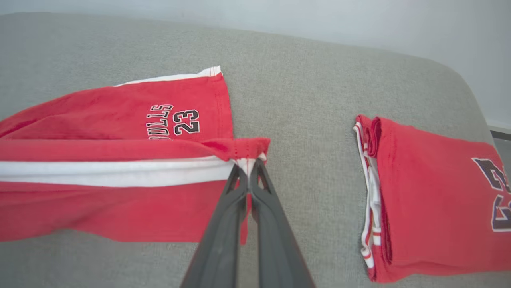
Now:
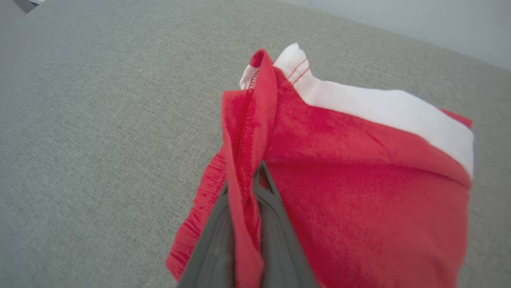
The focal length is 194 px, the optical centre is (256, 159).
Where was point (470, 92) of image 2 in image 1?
[244, 60]
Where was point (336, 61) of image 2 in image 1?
[164, 57]
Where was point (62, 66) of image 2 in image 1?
out of view
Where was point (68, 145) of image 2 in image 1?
out of view
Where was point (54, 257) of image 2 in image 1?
out of view
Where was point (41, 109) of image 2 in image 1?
out of view
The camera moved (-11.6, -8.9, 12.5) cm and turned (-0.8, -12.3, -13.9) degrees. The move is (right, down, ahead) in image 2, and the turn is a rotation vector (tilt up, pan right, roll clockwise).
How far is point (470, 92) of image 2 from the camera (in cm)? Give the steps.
Match in image 1: (244, 60)
Lens distortion: too large to triangulate
Depth ≈ 17.0 cm
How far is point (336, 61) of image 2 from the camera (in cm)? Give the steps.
Match in image 1: (164, 57)
Lens distortion: small
With the camera's turn undone = (164, 57) rotated by (0.8, 12.3, 13.9) degrees = (235, 47)
Parallax in x = 235 - 336 = -101 px
Pixels from centre = 235 - 256 = -21 px
Depth = (focal length × move right - pixels from centre × move ahead) / parallax = (194 × (-11.6) - (-21) × 12.5) / (-101) = (-2250.4 - (-262.5)) / (-101) = -1987.9 / (-101) = 19.7 cm
